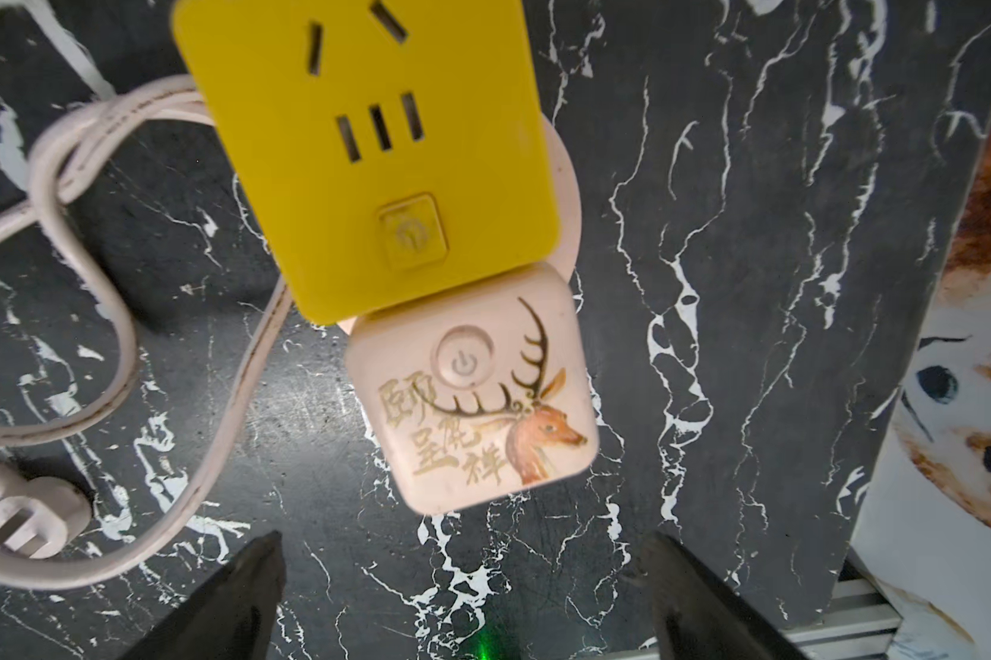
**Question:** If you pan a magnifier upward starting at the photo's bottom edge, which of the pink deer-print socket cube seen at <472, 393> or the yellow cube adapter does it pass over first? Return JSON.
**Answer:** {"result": "the pink deer-print socket cube"}

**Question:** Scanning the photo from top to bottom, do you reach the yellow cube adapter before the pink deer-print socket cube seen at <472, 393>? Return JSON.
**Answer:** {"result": "yes"}

